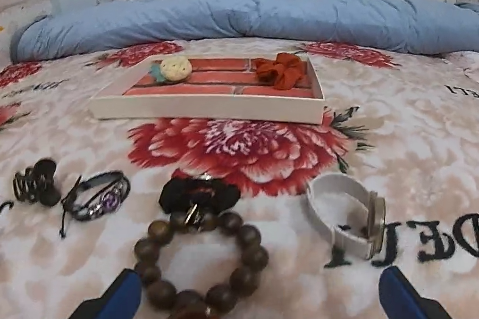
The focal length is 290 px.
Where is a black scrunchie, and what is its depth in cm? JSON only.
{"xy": [199, 193], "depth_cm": 21.9}
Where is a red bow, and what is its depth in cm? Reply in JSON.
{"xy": [286, 70], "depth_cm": 45.9}
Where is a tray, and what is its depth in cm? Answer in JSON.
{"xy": [206, 105], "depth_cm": 35.8}
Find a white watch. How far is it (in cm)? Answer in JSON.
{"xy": [348, 219], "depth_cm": 23.6}
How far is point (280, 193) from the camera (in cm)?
26.3
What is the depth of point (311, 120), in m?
0.36
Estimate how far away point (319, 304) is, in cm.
16.8
